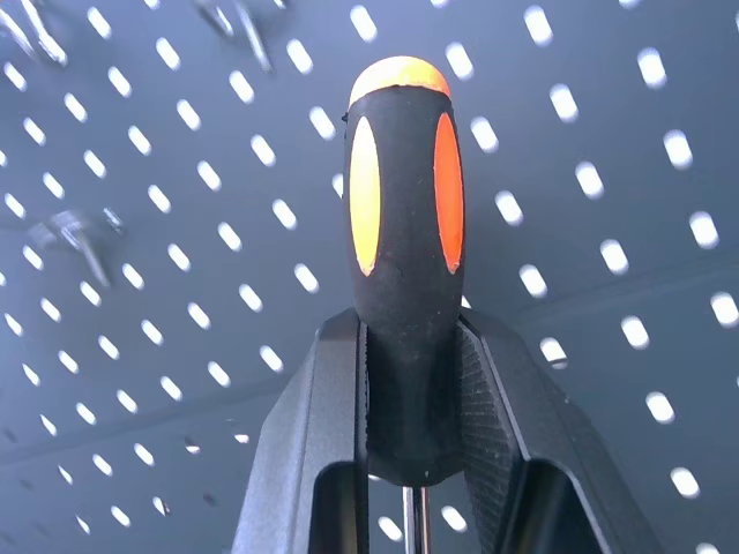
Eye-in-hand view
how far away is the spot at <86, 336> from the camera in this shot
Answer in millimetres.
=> approx. 173mm
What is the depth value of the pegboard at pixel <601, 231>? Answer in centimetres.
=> approx. 13.2cm
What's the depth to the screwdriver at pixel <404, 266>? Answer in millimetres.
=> approx. 78mm
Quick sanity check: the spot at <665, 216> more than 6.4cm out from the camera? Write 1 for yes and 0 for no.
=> 1
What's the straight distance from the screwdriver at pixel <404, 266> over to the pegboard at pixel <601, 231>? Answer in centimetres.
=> approx. 8.3cm
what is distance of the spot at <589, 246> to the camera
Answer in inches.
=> approx. 5.2in
